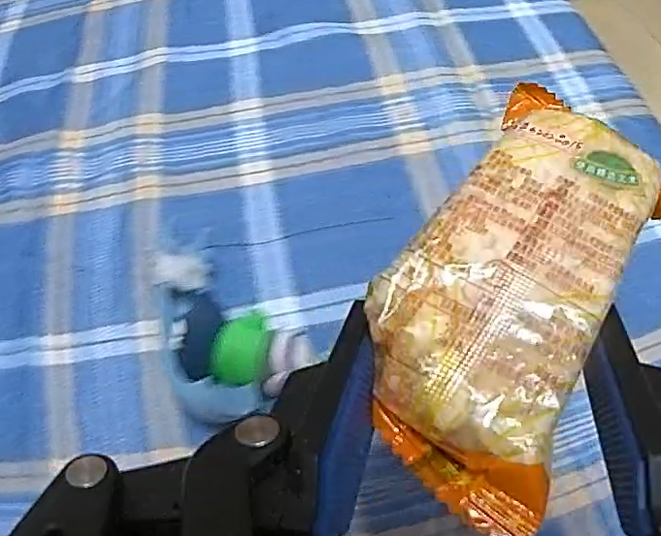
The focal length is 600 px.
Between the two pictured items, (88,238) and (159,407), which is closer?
(159,407)

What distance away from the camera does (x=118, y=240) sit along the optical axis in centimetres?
22.6

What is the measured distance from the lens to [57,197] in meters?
0.239

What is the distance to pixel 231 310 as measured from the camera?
20.8 centimetres

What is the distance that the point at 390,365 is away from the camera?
10.5 centimetres

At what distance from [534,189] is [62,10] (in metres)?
0.323

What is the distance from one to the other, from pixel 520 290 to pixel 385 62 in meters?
0.197

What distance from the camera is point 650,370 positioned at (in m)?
0.085

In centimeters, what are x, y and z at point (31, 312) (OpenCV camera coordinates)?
(-11.7, 2.1, 21.1)

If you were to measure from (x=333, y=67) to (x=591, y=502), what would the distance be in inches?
8.44

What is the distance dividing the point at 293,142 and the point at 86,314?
0.362ft

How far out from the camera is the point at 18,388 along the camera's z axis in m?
0.194

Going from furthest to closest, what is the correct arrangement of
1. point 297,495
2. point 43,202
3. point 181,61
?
point 181,61
point 43,202
point 297,495

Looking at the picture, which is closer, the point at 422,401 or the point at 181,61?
the point at 422,401

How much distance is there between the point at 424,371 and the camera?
0.330 ft

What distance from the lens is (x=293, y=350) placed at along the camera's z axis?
18.1 cm

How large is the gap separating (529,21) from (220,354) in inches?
9.12

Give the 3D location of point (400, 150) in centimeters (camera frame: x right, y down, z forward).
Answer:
(2.8, -4.8, 24.1)

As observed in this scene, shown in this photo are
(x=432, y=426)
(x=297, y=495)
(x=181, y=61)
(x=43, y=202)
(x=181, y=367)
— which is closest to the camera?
(x=297, y=495)

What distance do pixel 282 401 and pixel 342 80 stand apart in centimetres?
20.4

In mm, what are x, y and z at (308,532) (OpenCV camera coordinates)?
(-5, 33, 71)

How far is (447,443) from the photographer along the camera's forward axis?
9.7 centimetres

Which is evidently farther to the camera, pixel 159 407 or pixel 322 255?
pixel 322 255
